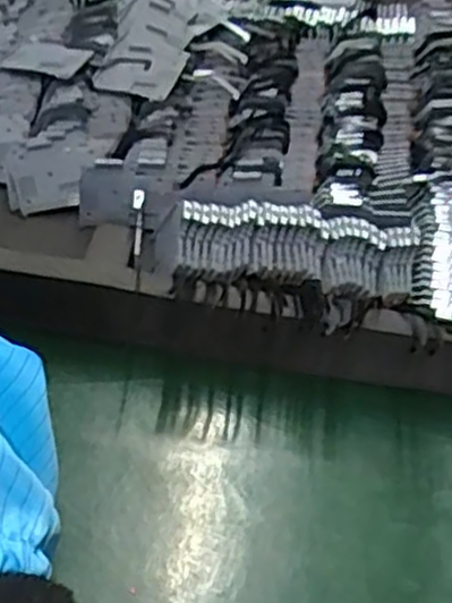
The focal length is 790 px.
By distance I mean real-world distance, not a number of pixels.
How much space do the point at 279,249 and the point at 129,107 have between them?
0.130m

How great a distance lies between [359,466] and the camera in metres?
0.367

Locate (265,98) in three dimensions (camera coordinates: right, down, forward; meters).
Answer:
(0.022, -0.113, 0.477)

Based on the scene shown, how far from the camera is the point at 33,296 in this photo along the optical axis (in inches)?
15.14

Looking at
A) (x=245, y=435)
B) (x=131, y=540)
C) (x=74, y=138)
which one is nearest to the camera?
(x=131, y=540)

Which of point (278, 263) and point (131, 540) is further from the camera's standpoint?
point (278, 263)

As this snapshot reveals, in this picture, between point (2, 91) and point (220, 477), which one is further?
point (2, 91)

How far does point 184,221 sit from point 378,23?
217 millimetres

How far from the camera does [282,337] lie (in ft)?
1.242

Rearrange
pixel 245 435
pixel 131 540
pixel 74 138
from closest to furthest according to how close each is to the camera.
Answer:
pixel 131 540, pixel 245 435, pixel 74 138

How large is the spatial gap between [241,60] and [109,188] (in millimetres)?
126

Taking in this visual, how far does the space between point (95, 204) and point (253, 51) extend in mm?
144

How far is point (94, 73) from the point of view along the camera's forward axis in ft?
1.546

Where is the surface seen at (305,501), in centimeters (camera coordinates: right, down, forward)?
(3.6, 9.0, 34.8)

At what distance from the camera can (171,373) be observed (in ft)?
1.290

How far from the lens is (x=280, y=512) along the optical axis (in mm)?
342

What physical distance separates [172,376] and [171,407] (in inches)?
0.73

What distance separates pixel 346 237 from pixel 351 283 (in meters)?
0.027

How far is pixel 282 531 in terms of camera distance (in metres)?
0.337

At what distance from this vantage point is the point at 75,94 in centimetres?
46.0

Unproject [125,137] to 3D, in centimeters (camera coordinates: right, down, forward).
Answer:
(-5.5, -8.6, 44.3)

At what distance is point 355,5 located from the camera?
534 mm
